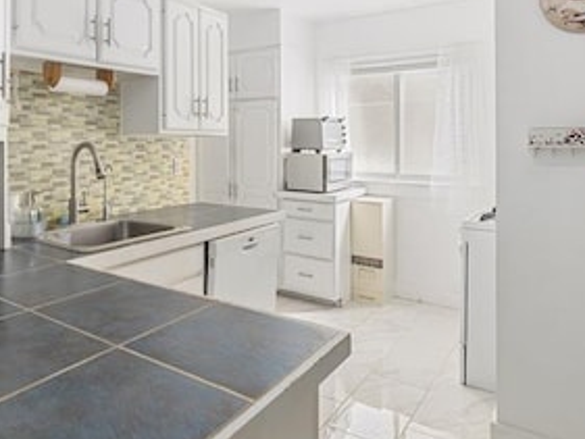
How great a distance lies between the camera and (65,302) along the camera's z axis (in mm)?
1252

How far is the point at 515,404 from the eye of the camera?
7.70ft

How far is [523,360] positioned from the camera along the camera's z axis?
2302 mm

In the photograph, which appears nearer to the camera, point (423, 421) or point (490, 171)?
point (423, 421)

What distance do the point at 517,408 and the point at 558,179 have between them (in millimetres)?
972

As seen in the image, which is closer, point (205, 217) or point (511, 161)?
point (511, 161)

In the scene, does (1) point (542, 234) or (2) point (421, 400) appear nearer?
(1) point (542, 234)

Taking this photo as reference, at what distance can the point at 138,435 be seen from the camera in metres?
0.73

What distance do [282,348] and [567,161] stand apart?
5.26ft

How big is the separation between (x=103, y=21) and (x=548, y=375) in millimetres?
2480

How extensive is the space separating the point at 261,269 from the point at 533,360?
134 cm

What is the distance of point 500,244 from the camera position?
89.8 inches

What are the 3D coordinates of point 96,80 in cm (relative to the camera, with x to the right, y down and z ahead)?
(-104, -74, 235)

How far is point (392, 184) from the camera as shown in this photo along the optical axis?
450 centimetres

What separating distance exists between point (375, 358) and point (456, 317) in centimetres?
110

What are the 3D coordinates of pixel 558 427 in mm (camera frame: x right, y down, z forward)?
(1014, 789, 2277)

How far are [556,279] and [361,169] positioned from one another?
2626mm

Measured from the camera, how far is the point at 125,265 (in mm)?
1968

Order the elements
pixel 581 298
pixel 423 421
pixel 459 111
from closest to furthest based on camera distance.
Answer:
pixel 581 298 < pixel 423 421 < pixel 459 111

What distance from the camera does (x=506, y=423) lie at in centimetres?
237

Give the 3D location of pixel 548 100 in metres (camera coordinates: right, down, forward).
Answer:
(1.00, -0.50, 2.10)

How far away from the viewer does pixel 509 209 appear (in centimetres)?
224

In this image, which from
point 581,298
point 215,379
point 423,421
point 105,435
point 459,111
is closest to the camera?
point 105,435
